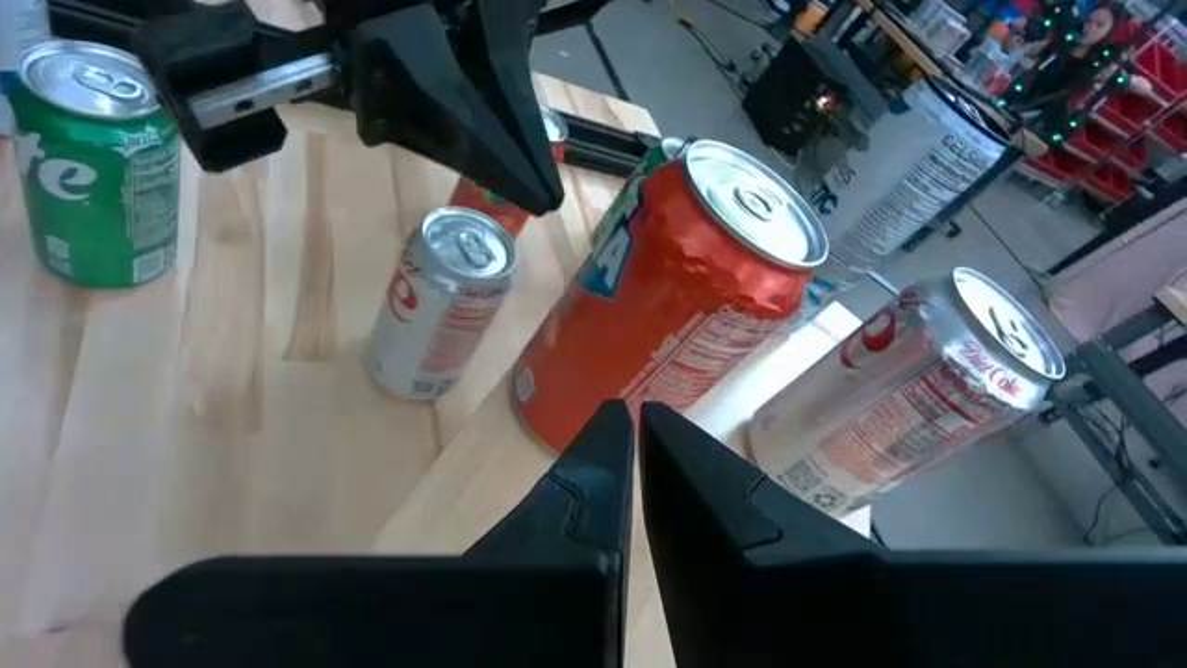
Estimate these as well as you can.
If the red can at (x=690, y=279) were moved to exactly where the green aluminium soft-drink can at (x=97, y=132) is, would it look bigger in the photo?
No.
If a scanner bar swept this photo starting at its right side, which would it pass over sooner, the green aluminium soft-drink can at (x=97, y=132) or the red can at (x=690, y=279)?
The red can.
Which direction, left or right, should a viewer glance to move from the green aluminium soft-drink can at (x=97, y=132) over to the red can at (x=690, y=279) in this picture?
Right.
